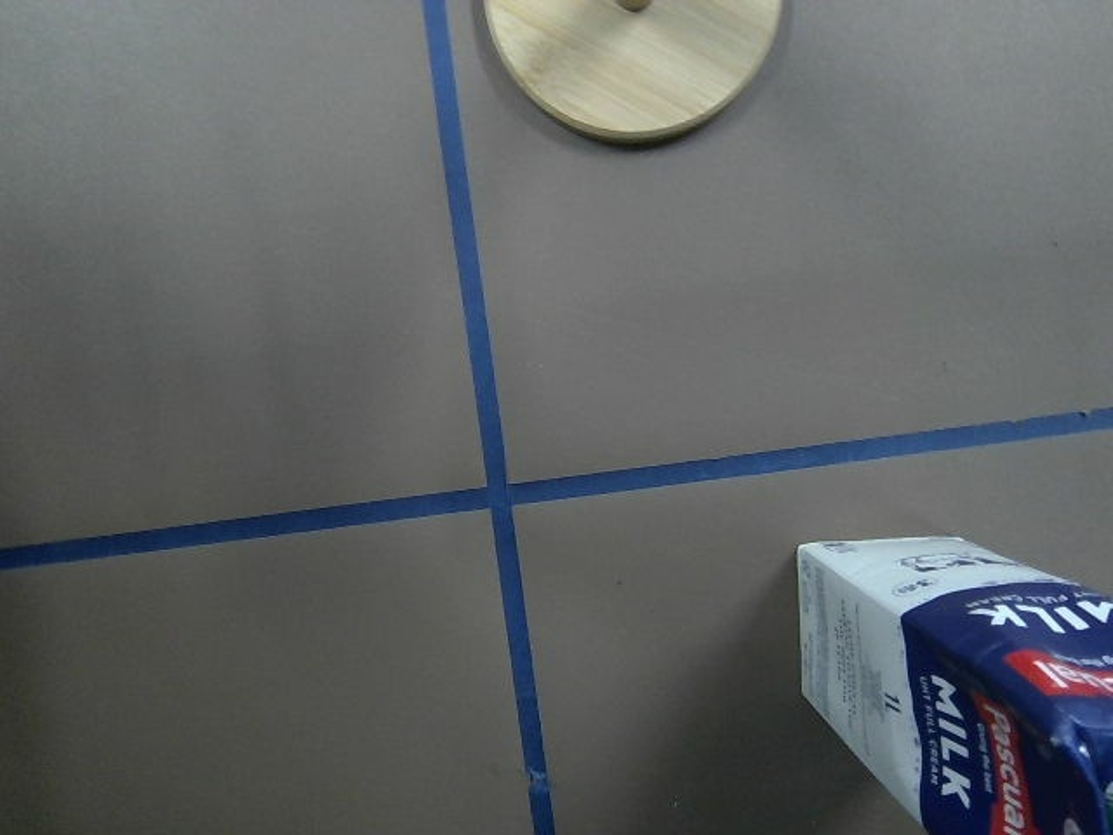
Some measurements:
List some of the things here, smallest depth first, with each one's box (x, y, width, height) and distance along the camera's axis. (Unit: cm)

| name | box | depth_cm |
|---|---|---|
| blue and white milk carton | [798, 538, 315, 297] | 22.3 |
| round wooden paper-towel holder | [485, 0, 298, 143] | 34.0 |

